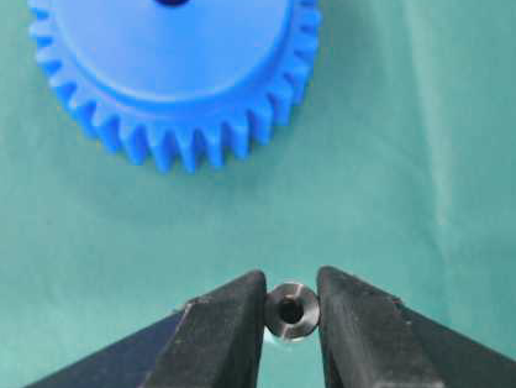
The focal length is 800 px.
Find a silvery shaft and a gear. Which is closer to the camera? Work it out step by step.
Silvery shaft: at (291, 309), depth ≈ 16.3 cm
Gear: at (173, 41), depth ≈ 22.9 cm
Compare the depths: 16.3 < 22.9
Closer: silvery shaft
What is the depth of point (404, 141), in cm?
26.3
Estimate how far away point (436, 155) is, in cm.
26.3
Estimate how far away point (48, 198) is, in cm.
25.8
